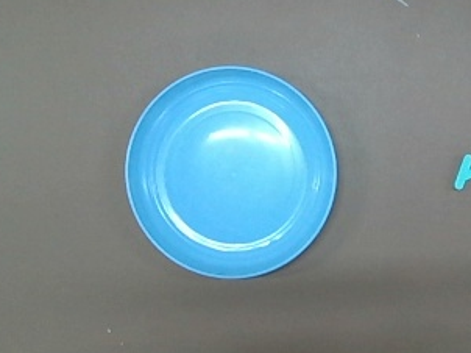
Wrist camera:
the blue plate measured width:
20.0 cm
